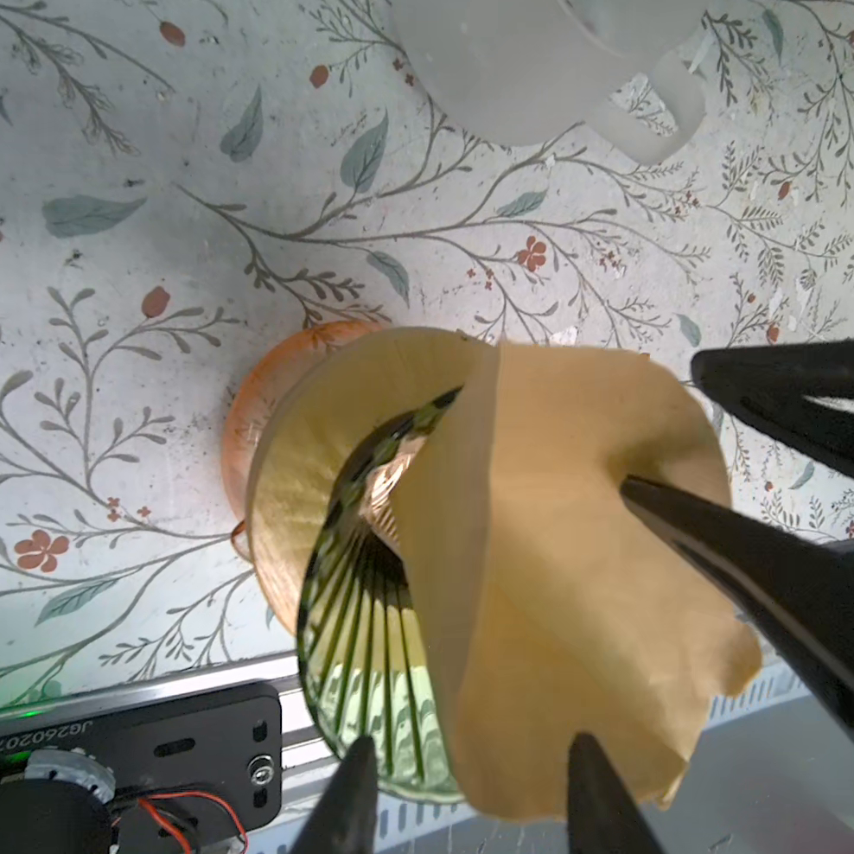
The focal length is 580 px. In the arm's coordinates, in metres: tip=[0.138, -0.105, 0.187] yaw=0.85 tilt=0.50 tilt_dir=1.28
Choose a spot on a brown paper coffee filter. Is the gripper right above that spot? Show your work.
Brown paper coffee filter: pixel (611, 604)
Spot straight below the gripper: (422, 703)
Offset right in the picture ≈ 0.052 m
Offset up in the picture ≈ 0.001 m
Picture right, in the arm's axes = (cos(yaw), sin(yaw)) = (cos(0.85), sin(0.85)) = (0.660, 0.751)
Picture up, in the arm's axes = (-sin(yaw), cos(yaw)) = (-0.751, 0.660)
Move = offset right × picture right + offset up × picture up = 0.052 × (0.660, 0.751) + 0.001 × (-0.751, 0.660) = (0.034, 0.040) m
Goal = tip + move = (0.138, -0.105) + (0.034, 0.040) = (0.172, -0.065) m
Length of the move = √(0.034² + 0.040²) = 0.052 m
Lined up (within 0.02 m)? 0.052 ≥ 0.02, so no
